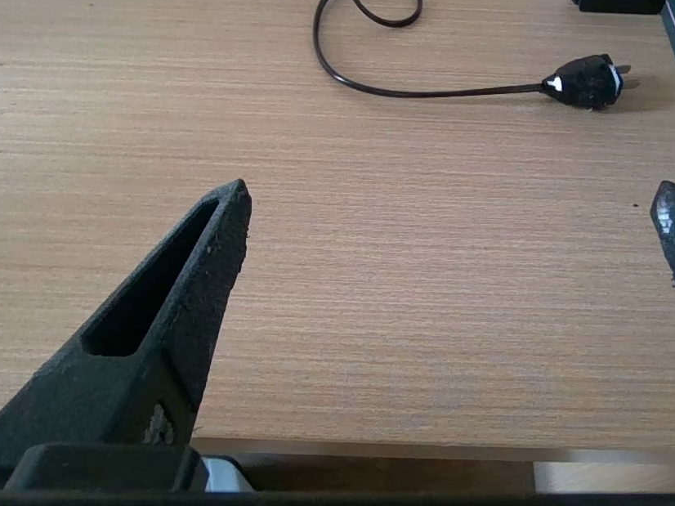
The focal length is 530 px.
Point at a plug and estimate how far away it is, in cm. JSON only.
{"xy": [584, 83], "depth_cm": 34.4}
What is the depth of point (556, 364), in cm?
26.6
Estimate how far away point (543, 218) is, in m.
0.311
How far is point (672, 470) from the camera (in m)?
0.255
